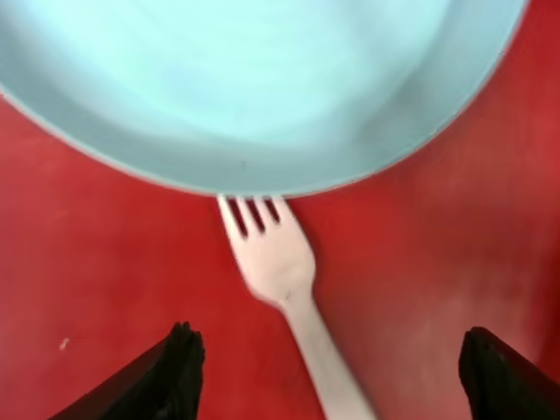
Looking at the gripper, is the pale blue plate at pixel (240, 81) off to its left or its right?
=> left
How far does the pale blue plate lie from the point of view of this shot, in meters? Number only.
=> 0.141
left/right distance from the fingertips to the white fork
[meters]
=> left by 0.023
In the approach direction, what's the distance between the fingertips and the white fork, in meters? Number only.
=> 0.061
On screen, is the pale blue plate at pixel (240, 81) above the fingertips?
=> yes
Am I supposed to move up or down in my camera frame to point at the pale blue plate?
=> up
